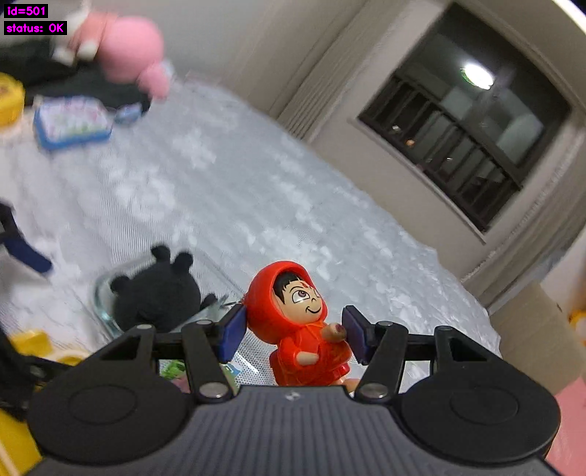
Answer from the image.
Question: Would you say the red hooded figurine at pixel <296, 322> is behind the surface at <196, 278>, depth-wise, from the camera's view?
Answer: No

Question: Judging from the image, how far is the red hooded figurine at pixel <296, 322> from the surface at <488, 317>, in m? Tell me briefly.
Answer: The distance is about 1.363 m.

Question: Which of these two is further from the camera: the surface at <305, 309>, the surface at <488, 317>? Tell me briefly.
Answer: The surface at <488, 317>, it's more distant.

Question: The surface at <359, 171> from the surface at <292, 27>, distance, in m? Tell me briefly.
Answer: About 1.180 m apart.

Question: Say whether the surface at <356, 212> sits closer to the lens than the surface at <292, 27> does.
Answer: Yes

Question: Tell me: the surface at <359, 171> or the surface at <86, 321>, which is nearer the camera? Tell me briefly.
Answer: The closer one is the surface at <86, 321>.

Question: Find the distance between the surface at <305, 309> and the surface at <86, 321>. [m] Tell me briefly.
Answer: Roughly 0.213 m.

